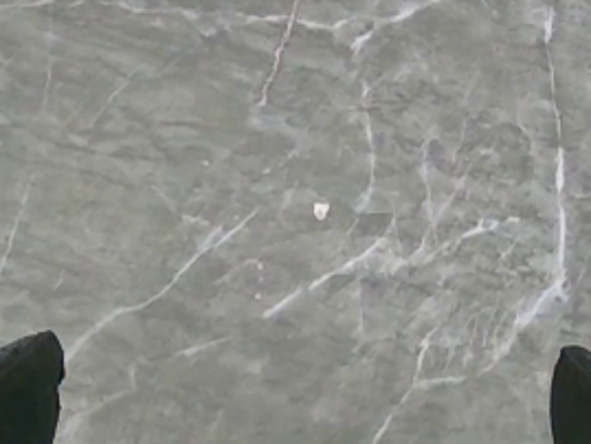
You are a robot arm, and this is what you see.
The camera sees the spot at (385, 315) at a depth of 0.439 meters.
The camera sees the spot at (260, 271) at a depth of 0.427 meters.
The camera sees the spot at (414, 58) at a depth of 0.519 meters.
